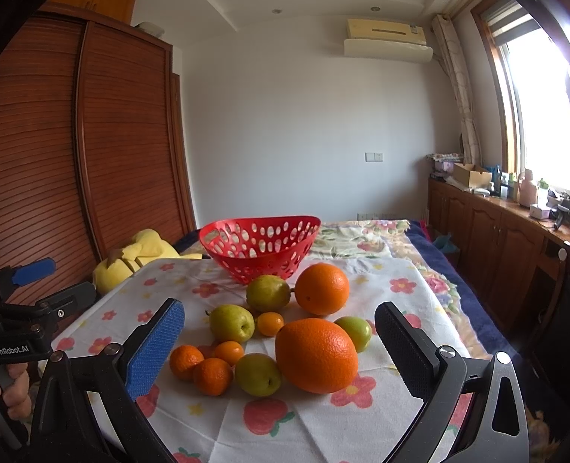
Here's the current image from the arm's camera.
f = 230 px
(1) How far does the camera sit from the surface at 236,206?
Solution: 242.0 centimeters.
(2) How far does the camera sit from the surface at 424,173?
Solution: 195.2 centimeters.
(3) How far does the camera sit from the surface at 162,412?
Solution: 17.1 centimeters.
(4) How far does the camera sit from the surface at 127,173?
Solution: 92.0 centimeters.
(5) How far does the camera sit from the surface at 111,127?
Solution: 76.9 centimeters.
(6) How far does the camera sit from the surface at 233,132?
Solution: 214.1 centimeters.
